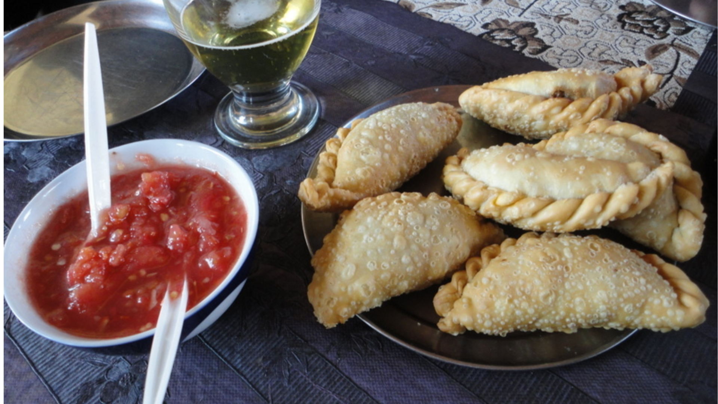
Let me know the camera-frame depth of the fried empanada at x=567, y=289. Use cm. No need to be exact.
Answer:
37 centimetres
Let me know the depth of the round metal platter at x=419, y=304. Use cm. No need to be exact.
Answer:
39 centimetres
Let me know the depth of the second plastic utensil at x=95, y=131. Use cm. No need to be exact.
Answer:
39 centimetres
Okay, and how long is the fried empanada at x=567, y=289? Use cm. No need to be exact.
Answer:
14 centimetres
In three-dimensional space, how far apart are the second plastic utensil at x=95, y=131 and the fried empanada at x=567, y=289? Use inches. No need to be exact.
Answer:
11 inches
